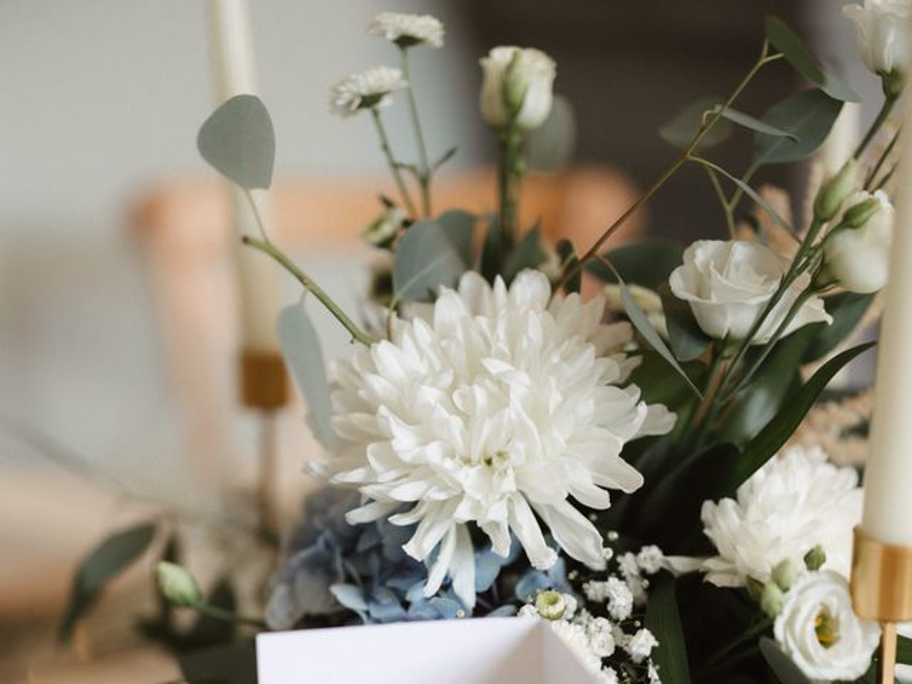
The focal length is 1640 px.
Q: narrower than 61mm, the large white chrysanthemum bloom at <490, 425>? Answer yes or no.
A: no
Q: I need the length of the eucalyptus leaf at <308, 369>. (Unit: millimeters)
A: about 52mm
